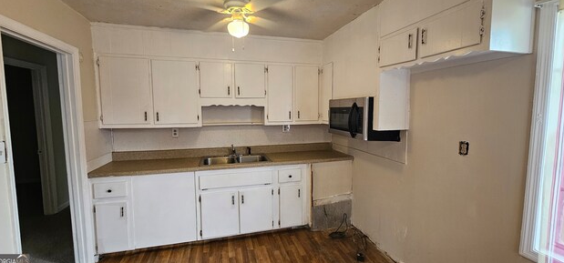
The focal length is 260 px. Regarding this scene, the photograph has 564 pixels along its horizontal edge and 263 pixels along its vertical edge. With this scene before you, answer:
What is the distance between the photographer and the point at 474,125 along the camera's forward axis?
1.59 metres

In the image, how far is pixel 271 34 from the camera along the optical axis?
9.51 feet

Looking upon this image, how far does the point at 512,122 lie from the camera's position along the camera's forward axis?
1387 mm

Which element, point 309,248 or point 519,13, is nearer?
point 519,13

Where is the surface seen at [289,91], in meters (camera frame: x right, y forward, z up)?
(0.09, 3.11, 0.48)

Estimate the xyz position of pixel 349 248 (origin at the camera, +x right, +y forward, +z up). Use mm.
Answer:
(672, 2576, -1172)

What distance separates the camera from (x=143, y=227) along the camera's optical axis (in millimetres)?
2467

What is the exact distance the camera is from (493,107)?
1.48 m

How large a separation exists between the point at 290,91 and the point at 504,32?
2098 millimetres

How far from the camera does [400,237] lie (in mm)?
2269

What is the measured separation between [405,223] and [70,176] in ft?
9.46

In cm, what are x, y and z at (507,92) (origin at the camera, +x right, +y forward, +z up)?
(122, 141, 21)

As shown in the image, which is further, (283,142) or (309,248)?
(283,142)

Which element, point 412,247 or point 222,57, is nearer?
point 412,247

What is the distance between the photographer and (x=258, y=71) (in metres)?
2.98

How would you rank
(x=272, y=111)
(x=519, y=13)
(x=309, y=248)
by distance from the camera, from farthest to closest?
(x=272, y=111) > (x=309, y=248) > (x=519, y=13)

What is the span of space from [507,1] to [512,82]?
412mm

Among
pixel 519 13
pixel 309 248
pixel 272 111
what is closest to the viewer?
pixel 519 13

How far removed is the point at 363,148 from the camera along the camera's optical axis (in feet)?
9.12

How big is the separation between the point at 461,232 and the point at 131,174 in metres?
2.67

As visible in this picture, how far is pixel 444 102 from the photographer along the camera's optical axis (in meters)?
1.80

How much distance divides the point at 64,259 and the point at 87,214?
542 millimetres

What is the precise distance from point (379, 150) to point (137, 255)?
2.55 meters
